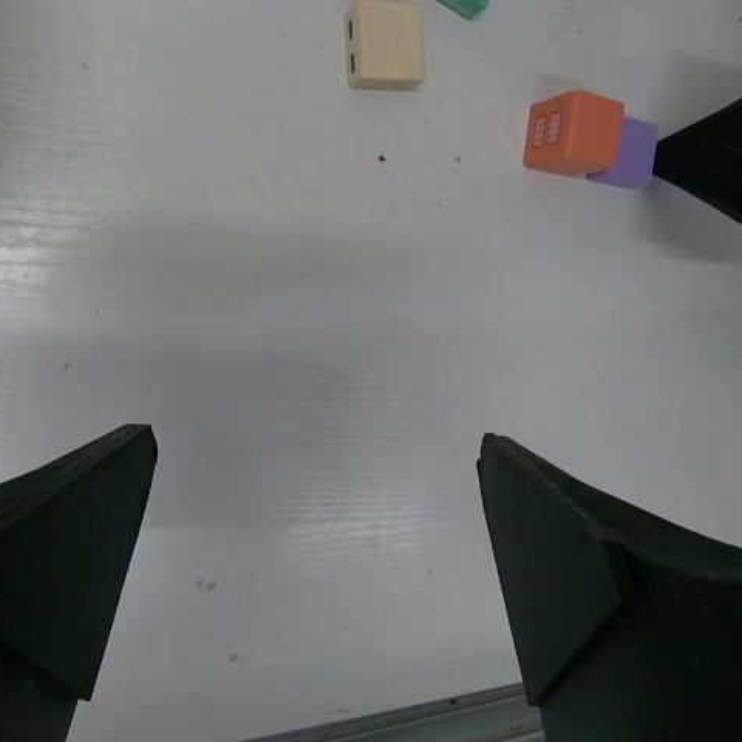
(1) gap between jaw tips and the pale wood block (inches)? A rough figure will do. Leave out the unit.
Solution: 7
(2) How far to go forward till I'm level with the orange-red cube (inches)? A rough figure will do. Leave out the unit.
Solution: 7
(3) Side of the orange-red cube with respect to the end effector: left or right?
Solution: right
